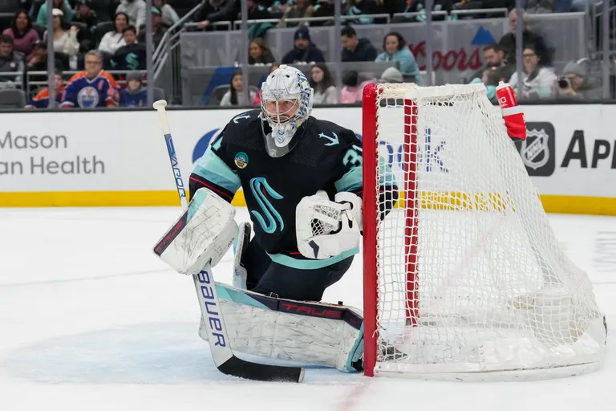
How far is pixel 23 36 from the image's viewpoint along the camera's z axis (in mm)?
16562

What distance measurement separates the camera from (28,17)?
16.7m

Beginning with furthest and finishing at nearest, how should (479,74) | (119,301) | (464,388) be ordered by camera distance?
(479,74) > (119,301) > (464,388)

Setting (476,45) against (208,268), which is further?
(476,45)

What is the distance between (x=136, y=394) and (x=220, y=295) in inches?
28.0

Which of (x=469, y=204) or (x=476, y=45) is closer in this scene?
(x=469, y=204)

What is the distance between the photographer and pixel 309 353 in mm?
5824

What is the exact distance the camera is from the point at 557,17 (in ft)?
46.2

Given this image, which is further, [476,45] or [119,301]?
[476,45]

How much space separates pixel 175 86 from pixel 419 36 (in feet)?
6.98

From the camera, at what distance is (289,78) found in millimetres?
5680

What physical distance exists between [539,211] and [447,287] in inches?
21.8

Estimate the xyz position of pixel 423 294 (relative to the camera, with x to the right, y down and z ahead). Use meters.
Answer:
(0.35, 0.27, 5.82)

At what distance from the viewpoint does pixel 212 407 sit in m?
5.01

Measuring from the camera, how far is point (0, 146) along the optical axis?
15523 millimetres

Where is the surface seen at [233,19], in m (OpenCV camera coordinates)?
(-0.59, -1.48, 15.37)

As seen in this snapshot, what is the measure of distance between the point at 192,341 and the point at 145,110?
9161 mm

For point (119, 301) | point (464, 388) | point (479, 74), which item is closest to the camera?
point (464, 388)

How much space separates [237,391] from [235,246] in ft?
3.96

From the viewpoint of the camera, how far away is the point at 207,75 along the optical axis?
15.5 meters

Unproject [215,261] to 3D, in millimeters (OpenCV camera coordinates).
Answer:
(-273, 164, 5691)

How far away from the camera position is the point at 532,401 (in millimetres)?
5098

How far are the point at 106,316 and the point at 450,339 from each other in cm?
202
